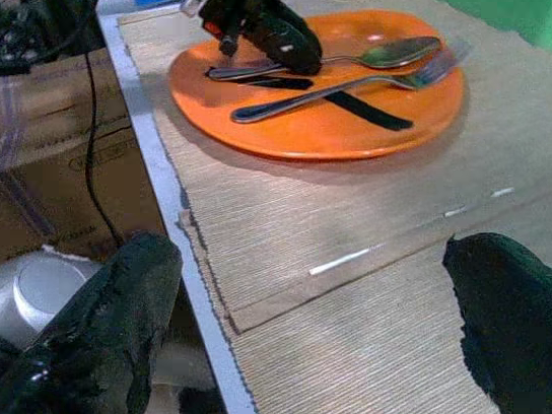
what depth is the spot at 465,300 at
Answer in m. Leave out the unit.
0.091
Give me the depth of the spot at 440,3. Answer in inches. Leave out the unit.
17.7
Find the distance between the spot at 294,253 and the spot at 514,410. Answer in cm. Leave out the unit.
15.4
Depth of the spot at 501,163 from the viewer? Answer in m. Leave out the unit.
0.262
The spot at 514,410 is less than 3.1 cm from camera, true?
no
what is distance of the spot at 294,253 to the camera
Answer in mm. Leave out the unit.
224
